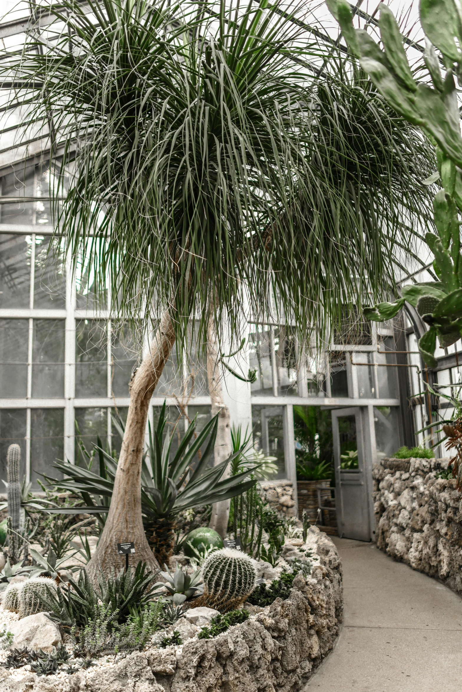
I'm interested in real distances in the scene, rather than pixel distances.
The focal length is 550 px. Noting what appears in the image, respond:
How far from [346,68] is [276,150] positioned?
1.85 m

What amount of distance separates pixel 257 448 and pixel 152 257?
13.6 ft

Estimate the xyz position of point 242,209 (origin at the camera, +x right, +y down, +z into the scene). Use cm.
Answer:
(4, -42, 169)

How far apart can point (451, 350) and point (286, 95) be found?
464 centimetres

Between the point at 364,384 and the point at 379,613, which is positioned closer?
the point at 379,613

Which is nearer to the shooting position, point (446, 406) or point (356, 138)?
point (356, 138)

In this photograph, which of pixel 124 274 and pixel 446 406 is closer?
pixel 124 274

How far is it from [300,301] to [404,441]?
5134mm

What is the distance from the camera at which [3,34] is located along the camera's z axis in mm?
3953

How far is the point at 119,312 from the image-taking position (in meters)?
1.93

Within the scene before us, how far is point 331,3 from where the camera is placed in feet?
3.10

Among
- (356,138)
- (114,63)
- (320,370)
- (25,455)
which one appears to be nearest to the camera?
(114,63)

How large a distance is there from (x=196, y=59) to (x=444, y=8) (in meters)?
1.19

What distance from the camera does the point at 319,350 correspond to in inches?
91.0

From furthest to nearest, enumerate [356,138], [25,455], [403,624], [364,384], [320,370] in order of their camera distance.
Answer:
1. [364,384]
2. [25,455]
3. [403,624]
4. [320,370]
5. [356,138]

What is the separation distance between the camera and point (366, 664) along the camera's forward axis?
293 cm

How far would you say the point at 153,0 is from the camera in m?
2.00

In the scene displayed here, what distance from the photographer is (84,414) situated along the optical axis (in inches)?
210

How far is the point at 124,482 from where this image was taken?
2.76 m

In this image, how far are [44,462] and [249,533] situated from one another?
207 cm

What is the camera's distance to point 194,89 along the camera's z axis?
185cm

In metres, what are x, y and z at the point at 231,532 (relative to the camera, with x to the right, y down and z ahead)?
(0.00, 1.49, 4.35)

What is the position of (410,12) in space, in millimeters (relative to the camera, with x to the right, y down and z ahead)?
(662, -1228, 2010)
